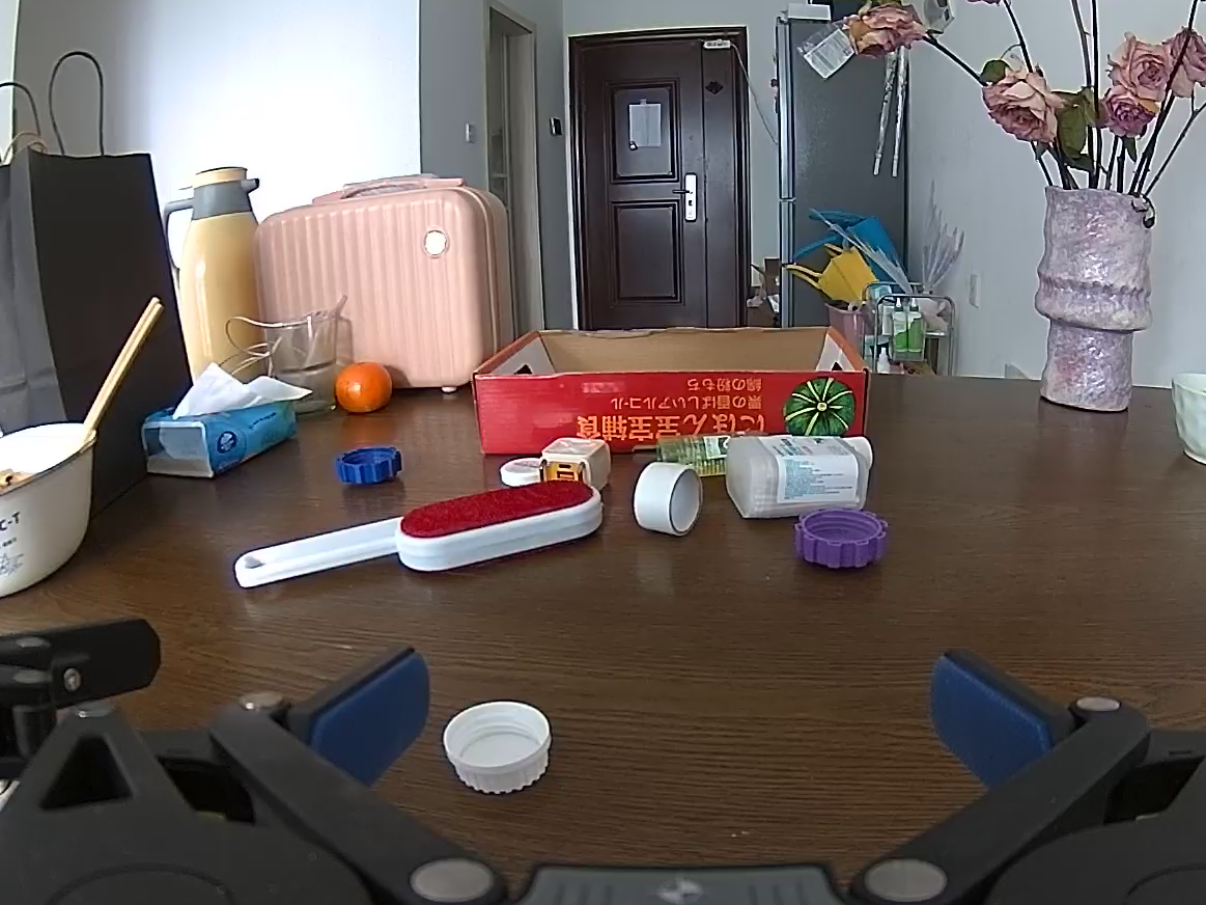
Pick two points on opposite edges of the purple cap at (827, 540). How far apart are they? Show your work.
True size ≈ 5.3 cm
Endpoints: (794, 540), (886, 540)
Apparent size = 886 − 794 = 92 px
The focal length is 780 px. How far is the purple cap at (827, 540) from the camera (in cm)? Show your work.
Distance = focal length × true size / apparent size = 780 × 5.3 / 92 = 44.9 cm
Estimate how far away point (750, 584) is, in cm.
43.1
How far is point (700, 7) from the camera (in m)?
4.350
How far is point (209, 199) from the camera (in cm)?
83.2
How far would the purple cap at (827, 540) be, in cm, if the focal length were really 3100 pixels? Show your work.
Distance = focal length × true size / apparent size = 3100 × 5.3 / 92 = 178.6 cm
